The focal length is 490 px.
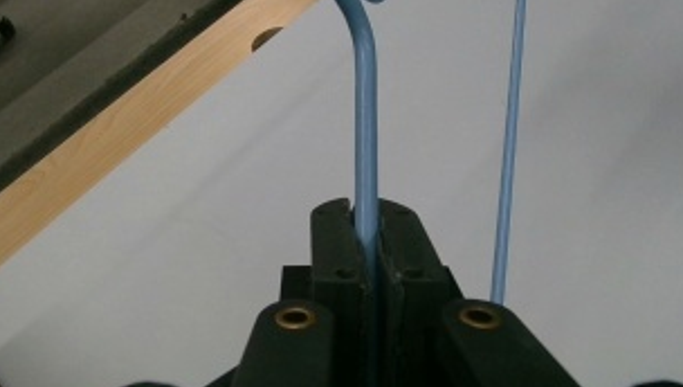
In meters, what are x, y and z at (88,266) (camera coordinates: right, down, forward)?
(-0.195, 0.056, 0.361)

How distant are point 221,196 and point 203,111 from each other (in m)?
0.10

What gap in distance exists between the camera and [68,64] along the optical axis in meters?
1.43

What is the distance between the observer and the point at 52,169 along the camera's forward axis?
1.456ft

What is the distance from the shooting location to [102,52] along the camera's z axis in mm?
1435

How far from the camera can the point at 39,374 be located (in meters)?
0.32

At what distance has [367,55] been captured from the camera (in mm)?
101

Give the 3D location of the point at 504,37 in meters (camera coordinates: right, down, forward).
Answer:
(0.140, -0.135, 0.436)

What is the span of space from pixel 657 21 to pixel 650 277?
0.23m

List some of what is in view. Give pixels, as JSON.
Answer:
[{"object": "wire", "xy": [367, 167]}]

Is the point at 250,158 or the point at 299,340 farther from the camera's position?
the point at 250,158

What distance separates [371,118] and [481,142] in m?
0.30

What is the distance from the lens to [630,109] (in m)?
0.38

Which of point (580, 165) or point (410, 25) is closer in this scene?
point (580, 165)

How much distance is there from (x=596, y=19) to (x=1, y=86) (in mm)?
1592

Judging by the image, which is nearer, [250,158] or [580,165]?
[580,165]

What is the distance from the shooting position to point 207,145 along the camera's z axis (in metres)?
0.41

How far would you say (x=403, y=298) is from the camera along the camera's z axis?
77 mm
